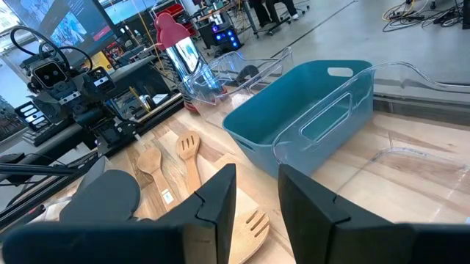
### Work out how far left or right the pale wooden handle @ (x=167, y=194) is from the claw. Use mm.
Looks like 127 millimetres left.

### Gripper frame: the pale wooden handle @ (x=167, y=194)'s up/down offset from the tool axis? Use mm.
You need 184 millimetres down.

